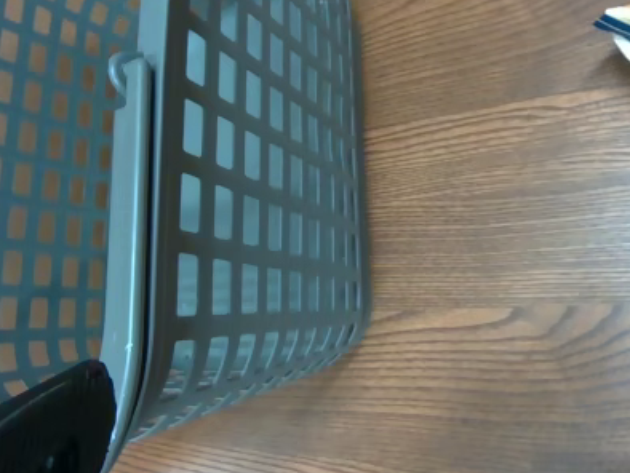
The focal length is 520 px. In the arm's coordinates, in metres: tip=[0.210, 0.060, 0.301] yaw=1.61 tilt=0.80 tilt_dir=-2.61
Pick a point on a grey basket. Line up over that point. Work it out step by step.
Grey basket: at (112, 219)
Spot straight below the gripper: (562, 346)
Error right in the picture ≈ -0.125 m
Error up in the picture ≈ 0.049 m
Picture right, in the arm's axes = (cos(yaw), sin(yaw)) = (cos(1.61), sin(1.61)) = (-0.039, 0.999)
Picture up, in the arm's axes = (-sin(yaw), cos(yaw)) = (-0.999, -0.039)
Move = error right · picture right + error up · picture up = -0.125 · (-0.039, 0.999) + 0.049 · (-0.999, -0.039) = (-0.044, -0.127) m
Goal = tip + move = (0.210, 0.060) + (-0.044, -0.127) = (0.166, -0.067) m
Distance to move = √((-0.044)² + (-0.127)²) = 0.134 m
Lined up already (within 0.02 m)? 0.134 ≥ 0.02, so no
